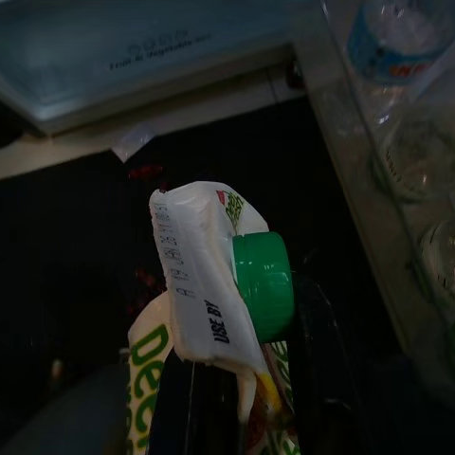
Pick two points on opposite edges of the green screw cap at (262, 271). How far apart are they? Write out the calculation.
True span ≈ 2.6 cm
Opposite edges: (258, 233), (272, 341)
Span in the image = sqrt((272 - 258)^2 + (341 - 233)^2) = 109 px
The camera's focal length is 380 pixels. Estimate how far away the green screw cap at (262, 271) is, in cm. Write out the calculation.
Depth = focal length * true span / span in the image = 380 * 2.6 / 109 = 9.1 cm
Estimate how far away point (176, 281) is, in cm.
7.5
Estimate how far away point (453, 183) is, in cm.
24.0
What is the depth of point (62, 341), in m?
0.65
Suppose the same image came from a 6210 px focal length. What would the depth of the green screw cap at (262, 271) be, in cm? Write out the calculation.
Depth = focal length * true span / span in the image = 6210 * 2.6 / 109 = 148.1 cm
